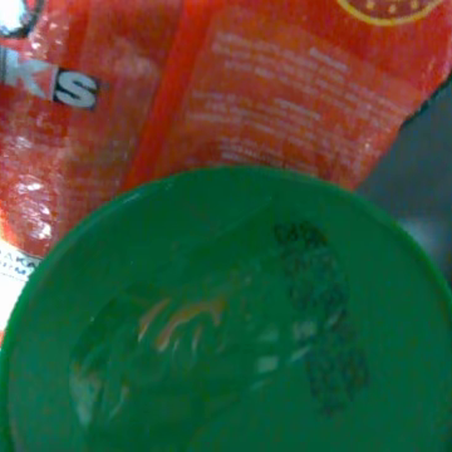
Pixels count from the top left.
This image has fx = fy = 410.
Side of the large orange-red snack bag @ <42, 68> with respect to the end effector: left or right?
left
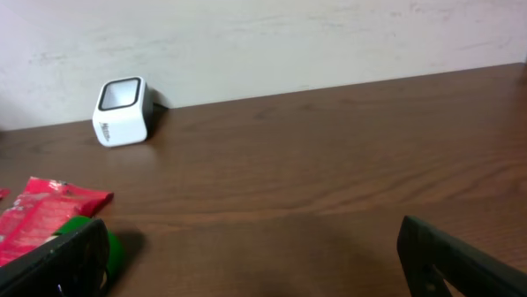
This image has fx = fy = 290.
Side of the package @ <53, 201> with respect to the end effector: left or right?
left
